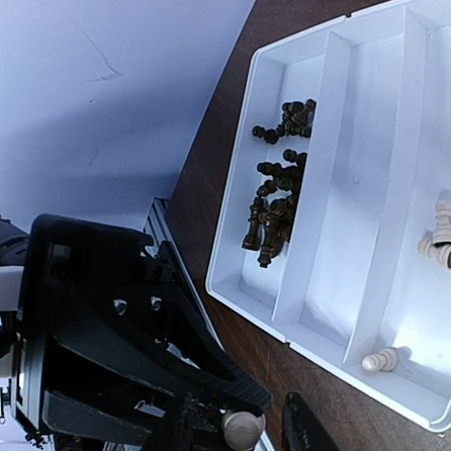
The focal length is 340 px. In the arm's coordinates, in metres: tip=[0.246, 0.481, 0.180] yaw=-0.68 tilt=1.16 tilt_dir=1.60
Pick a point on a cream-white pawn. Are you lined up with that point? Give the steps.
Cream-white pawn: at (244, 429)
Where the gripper would land, going straight down: (259, 405)
Gap right in the picture ≈ -0.003 m
Gap up in the picture ≈ -0.008 m
Picture right, in the arm's axes = (cos(yaw), sin(yaw)) = (cos(-0.68), sin(-0.68)) = (0.778, -0.629)
Picture up, in the arm's axes = (-sin(yaw), cos(yaw)) = (0.629, 0.778)
Move = gap right × picture right + gap up × picture up = -0.003 × (0.778, -0.629) + (-0.008) × (0.629, 0.778) = (-0.007, -0.004) m
Goal = tip + move = (0.246, 0.481) + (-0.007, -0.004) = (0.239, 0.477) m
Distance to move = √((-0.007)² + (-0.004)²) = 0.008 m
Lined up (within 0.02 m)? 0.008 < 0.02, so yes
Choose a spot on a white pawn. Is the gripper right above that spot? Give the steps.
White pawn: at (383, 361)
Where the gripper would land, going straight down: (259, 405)
Gap right in the picture ≈ -0.042 m (as if seen from straight overhead; perspective puts the point's pixel right of the landing spot)
Gap up in the picture ≈ 0.003 m
Picture right, in the arm's axes = (cos(yaw), sin(yaw)) = (cos(-0.68), sin(-0.68)) = (0.778, -0.629)
Picture up, in the arm's axes = (-sin(yaw), cos(yaw)) = (0.629, 0.778)
Move = gap right × picture right + gap up × picture up = -0.042 × (0.778, -0.629) + 0.003 × (0.629, 0.778) = (-0.031, 0.029) m
Goal = tip + move = (0.246, 0.481) + (-0.031, 0.029) = (0.215, 0.510) m
Distance to move = √((-0.031)² + 0.029²) = 0.042 m
Lined up (within 0.02 m)? 0.042 ≥ 0.02, so no
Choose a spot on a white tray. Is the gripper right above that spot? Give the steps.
White tray: at (420, 81)
Where the gripper would land, going straight down: (259, 405)
Gap right in the picture ≈ 0.028 m
Gap up in the picture ≈ 0.188 m
Picture right, in the arm's axes = (cos(yaw), sin(yaw)) = (cos(-0.68), sin(-0.68)) = (0.778, -0.629)
Picture up, in the arm's axes = (-sin(yaw), cos(yaw)) = (0.629, 0.778)
Move = gap right × picture right + gap up × picture up = 0.028 × (0.778, -0.629) + 0.188 × (0.629, 0.778) = (0.140, 0.129) m
Goal = tip + move = (0.246, 0.481) + (0.140, 0.129) = (0.386, 0.610) m
Distance to move = √(0.140² + 0.129²) = 0.190 m
Lined up (within 0.02 m)? 0.190 ≥ 0.02, so no
